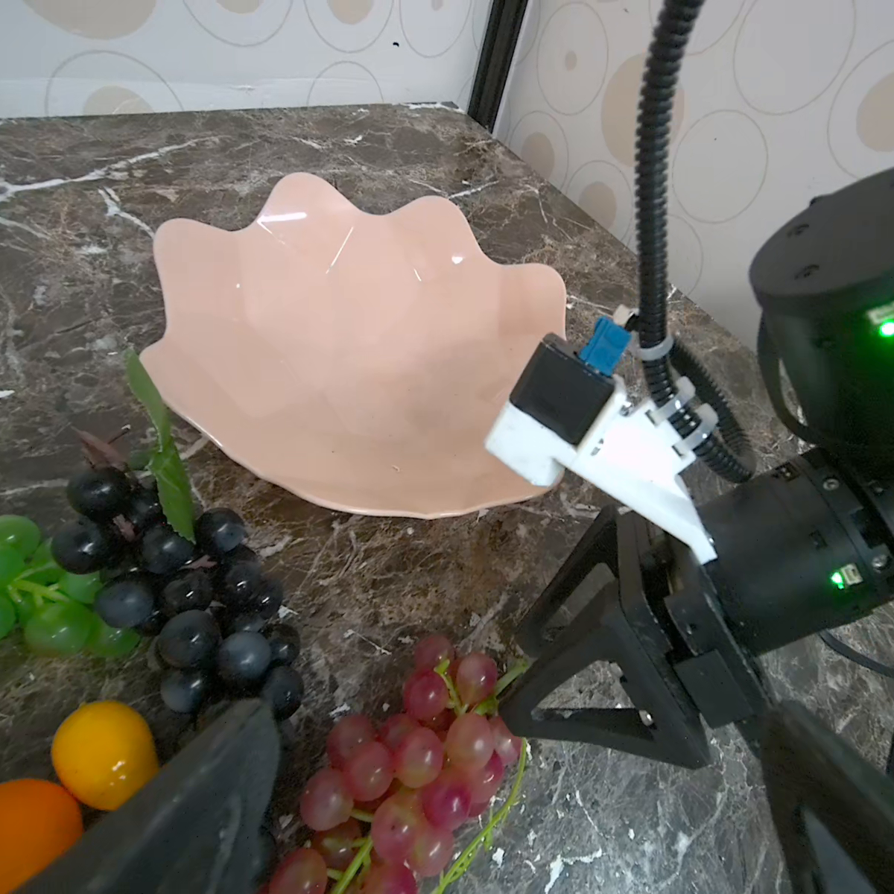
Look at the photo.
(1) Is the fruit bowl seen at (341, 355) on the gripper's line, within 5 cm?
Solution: no
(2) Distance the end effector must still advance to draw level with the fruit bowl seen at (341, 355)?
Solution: 10.2 in
